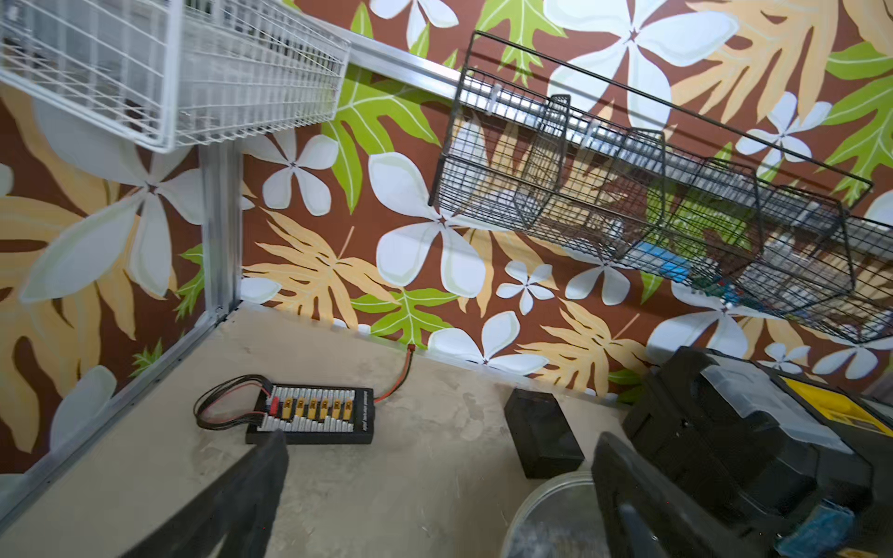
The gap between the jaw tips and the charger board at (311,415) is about 34 centimetres.
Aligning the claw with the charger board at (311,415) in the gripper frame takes 16 centimetres left and 23 centimetres down.
